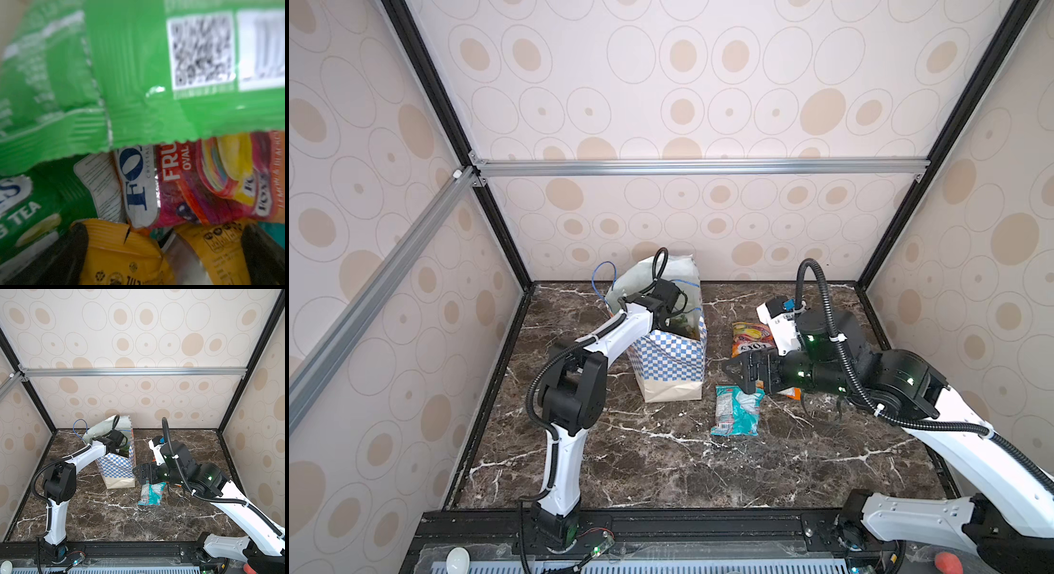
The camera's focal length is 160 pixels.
Range to the point at (x=84, y=261) in mm?
93 mm
Range to the point at (x=102, y=263) in mm?
92 mm
Range to the point at (x=225, y=74) in mm?
44 mm
Range to the point at (x=66, y=265) in mm?
81 mm
Range to the point at (x=77, y=105) in mm?
56 mm
